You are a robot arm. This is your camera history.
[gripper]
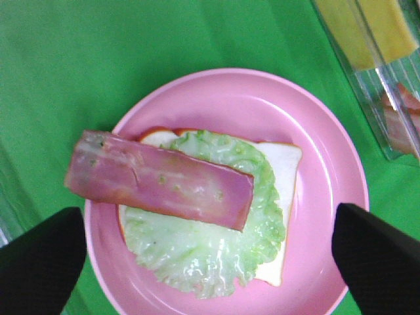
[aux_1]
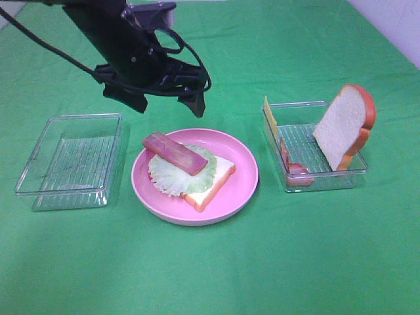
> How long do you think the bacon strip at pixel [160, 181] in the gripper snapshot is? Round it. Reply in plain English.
About 12 centimetres, I think.
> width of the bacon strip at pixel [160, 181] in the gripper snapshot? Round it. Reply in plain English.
Approximately 4 centimetres.
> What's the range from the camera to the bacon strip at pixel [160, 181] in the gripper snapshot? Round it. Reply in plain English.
It's about 22 centimetres away.
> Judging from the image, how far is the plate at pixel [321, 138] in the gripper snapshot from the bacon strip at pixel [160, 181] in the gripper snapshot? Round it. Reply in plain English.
Best guess: 13 centimetres.
